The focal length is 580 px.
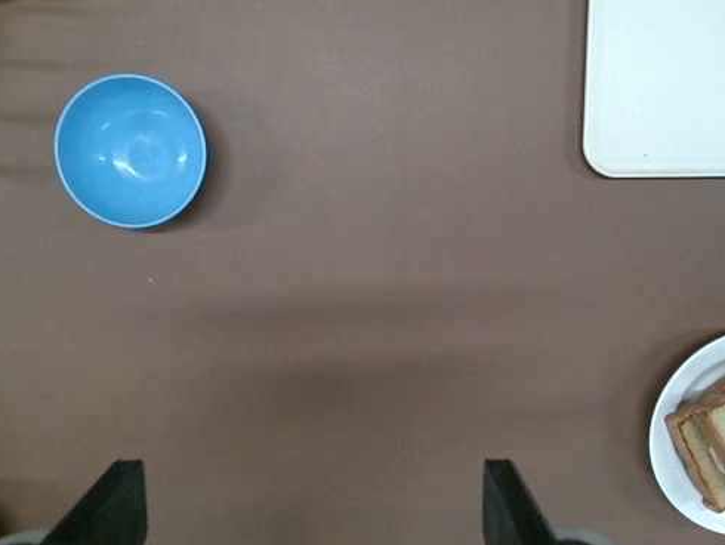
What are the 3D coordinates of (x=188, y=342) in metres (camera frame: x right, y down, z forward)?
(-0.176, 0.071, 0.579)

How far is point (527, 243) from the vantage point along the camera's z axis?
57.2 centimetres

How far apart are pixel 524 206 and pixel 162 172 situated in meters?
0.353

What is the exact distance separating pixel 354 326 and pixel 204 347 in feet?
0.501

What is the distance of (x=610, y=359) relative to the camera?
594 mm

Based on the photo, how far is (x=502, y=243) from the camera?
572mm

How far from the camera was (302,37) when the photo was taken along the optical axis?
1.755 ft

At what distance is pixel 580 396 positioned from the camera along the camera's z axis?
1.966 feet

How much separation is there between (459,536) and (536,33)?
51.9 cm

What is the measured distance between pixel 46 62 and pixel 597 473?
691 millimetres

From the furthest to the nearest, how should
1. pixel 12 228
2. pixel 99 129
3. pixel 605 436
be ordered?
pixel 605 436 > pixel 12 228 > pixel 99 129

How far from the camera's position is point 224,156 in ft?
1.806

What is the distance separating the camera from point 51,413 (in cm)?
58.7

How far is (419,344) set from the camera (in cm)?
58.5

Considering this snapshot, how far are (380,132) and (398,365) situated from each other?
233 millimetres

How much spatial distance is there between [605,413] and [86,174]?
56.5 centimetres

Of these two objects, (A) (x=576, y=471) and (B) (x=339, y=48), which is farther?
(A) (x=576, y=471)

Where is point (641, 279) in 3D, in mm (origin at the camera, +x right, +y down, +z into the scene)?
(281, 6, 582)

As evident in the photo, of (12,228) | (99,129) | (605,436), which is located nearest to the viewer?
(99,129)

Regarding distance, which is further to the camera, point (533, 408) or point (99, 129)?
point (533, 408)

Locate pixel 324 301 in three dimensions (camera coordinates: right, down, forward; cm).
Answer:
(-3.8, 2.9, 57.6)

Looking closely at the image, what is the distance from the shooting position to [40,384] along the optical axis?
0.581 metres
